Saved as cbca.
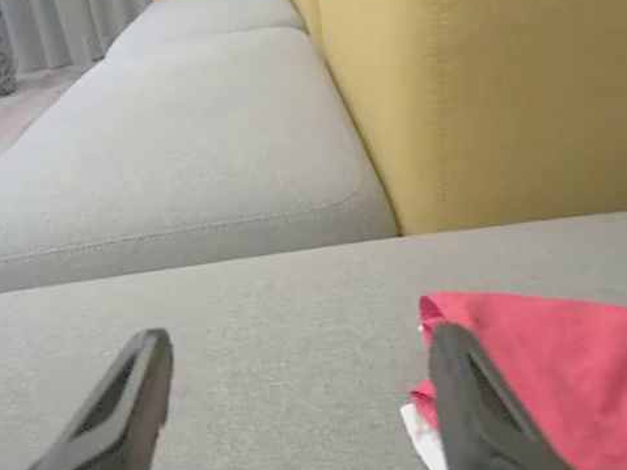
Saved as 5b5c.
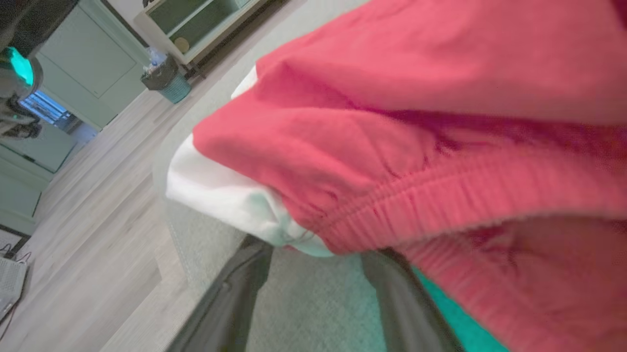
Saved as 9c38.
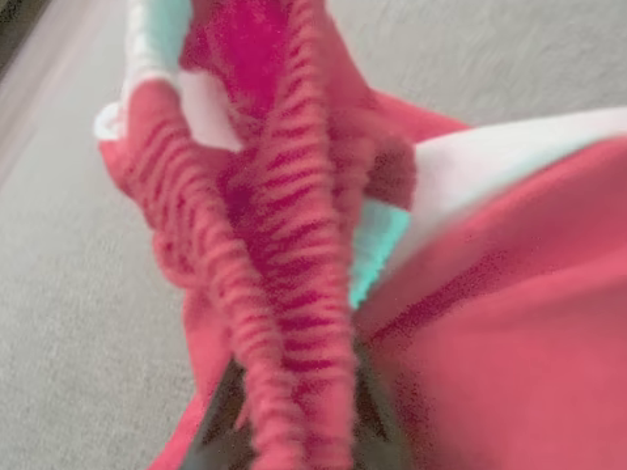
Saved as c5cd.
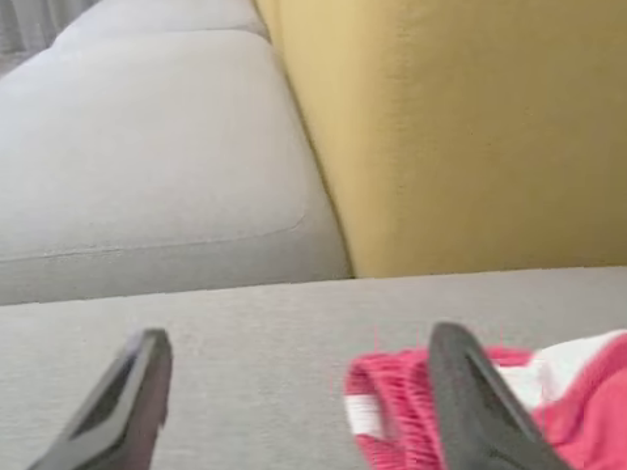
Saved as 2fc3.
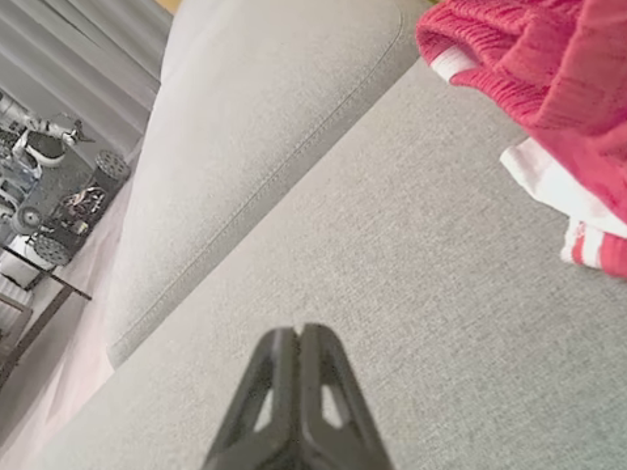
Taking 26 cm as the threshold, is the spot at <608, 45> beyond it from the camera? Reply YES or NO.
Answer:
NO.
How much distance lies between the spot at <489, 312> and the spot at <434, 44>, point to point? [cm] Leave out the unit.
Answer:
11.3
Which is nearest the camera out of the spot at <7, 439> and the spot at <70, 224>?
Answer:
spot at <7, 439>
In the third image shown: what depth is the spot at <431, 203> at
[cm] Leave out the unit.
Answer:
12.5
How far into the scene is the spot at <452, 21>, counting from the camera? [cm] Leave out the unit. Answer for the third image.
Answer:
24.8
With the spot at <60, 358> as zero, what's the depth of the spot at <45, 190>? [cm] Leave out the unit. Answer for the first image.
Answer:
36.2
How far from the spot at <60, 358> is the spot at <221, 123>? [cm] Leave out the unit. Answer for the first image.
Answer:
53.6
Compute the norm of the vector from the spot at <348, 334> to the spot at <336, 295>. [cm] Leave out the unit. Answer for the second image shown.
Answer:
1.6
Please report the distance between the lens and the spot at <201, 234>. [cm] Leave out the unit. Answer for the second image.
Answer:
19.6
